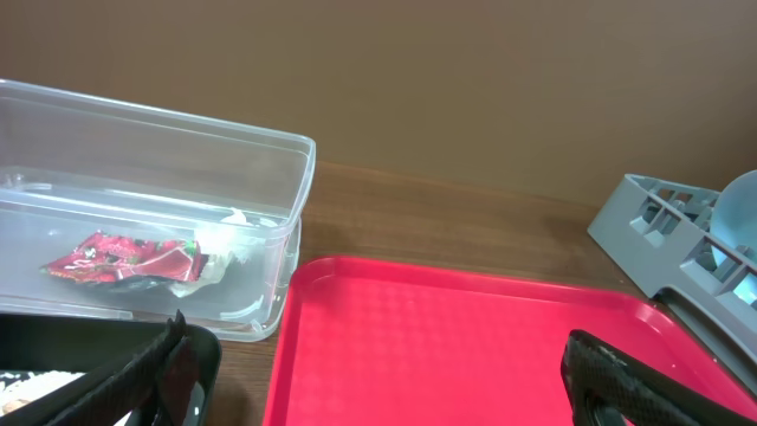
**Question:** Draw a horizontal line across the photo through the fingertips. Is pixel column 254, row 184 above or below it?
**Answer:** Above

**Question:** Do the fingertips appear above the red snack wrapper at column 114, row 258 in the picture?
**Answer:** No

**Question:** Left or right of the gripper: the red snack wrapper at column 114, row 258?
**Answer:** Left

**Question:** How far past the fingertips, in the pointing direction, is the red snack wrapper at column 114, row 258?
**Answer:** 16.1 cm

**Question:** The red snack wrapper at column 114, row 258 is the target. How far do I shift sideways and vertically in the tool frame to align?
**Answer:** 19.1 cm to the left and 7.7 cm down

